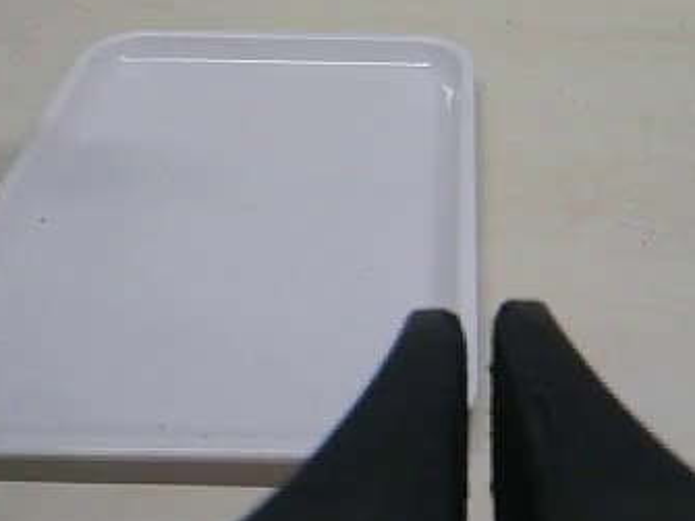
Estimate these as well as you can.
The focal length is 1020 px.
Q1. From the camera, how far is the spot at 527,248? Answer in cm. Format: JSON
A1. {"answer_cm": 42.2}

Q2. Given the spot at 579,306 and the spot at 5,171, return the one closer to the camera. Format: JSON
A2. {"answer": "spot at 579,306"}

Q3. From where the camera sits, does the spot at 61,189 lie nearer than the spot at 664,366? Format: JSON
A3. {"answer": false}

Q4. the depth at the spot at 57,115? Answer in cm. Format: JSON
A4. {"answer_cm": 48.2}

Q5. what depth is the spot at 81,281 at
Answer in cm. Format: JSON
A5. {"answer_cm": 41.5}

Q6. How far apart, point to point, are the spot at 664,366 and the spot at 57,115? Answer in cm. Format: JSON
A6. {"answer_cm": 29.2}

